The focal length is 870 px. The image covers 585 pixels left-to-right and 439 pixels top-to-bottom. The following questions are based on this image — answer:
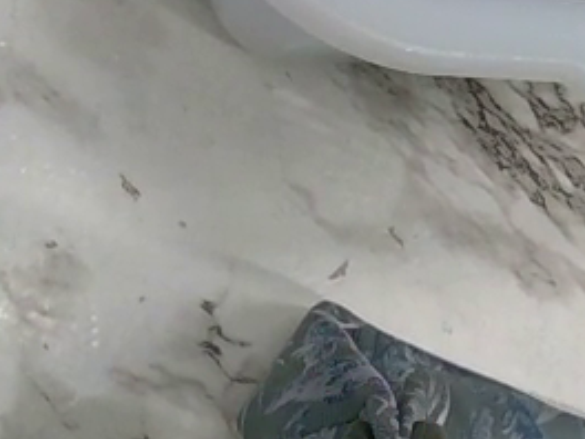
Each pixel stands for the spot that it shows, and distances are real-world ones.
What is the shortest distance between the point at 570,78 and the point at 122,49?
0.120 meters

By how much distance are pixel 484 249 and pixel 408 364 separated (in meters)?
0.046

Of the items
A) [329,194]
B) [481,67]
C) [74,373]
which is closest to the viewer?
[481,67]

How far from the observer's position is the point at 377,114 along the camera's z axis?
0.242 metres

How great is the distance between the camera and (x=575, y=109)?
26.7 centimetres

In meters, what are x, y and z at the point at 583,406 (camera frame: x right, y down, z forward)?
(0.087, 0.056, 0.247)

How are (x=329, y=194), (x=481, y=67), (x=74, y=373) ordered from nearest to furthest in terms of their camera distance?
(x=481, y=67)
(x=74, y=373)
(x=329, y=194)

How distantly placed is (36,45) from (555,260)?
14.9 centimetres

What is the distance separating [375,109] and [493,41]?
0.372ft

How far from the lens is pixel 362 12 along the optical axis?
122mm

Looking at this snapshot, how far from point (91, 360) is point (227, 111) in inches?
2.73

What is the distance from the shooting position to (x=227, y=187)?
0.732 feet

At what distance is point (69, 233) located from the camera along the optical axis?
20.8 centimetres

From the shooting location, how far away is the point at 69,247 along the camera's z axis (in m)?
0.208

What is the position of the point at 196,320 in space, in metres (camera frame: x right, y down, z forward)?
(-0.023, 0.024, 0.214)

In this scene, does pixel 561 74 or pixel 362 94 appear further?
pixel 362 94

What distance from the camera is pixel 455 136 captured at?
0.250m

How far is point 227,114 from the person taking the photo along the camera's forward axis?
227 millimetres

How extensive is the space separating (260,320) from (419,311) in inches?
1.78

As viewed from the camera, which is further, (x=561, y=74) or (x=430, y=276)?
(x=430, y=276)

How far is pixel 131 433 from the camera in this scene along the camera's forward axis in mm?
203

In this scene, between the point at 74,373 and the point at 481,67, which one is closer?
the point at 481,67

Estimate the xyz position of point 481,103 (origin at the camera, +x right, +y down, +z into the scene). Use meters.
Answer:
(0.056, -0.034, 0.255)
